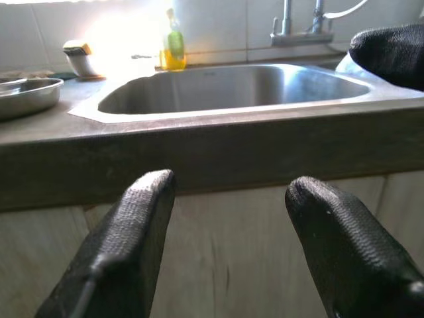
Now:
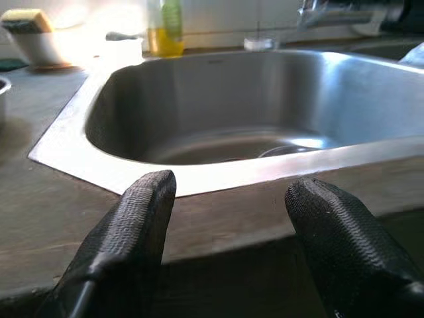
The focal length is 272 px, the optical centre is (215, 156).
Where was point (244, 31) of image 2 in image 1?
[235, 50]
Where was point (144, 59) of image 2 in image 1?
[156, 72]
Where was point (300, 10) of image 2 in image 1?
[271, 35]
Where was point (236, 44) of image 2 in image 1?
[229, 61]
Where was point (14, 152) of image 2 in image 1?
[60, 111]
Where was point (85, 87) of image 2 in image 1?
[107, 87]
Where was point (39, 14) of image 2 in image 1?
[85, 44]
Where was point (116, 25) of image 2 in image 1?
[138, 48]
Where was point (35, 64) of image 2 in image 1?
[82, 75]
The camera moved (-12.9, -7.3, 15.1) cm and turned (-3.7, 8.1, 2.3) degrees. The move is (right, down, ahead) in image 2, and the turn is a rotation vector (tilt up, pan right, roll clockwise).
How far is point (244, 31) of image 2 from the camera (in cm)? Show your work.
In image 1: (235, 50)
Lens distortion: small
Corrected for the turn = (235, 50) rotated by (3.7, -8.1, -2.3) degrees = (192, 29)
Parallax in x = 192 − 244 = -52 px
Pixels from centre = 192 − 215 = -23 px
Depth = (focal length × move right − pixels from centre × move ahead) / parallax = (272 × (-12.9) − (-23) × 15.1) / (-52) = (-3508.8 − (-347.3)) / (-52) = -3161.5 / (-52) = 60.8 cm
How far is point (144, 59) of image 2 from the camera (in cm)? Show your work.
In image 1: (156, 72)
Lens distortion: small
Corrected for the turn = (156, 72) rotated by (3.7, -8.1, -2.3) degrees = (108, 52)
Parallax in x = 108 − 144 = -36 px
Pixels from centre = 108 − 215 = -107 px
Depth = (focal length × move right − pixels from centre × move ahead) / parallax = (272 × (-12.9) − (-107) × 15.1) / (-36) = (-3508.8 − (-1615.7)) / (-36) = -1893.1 / (-36) = 52.6 cm
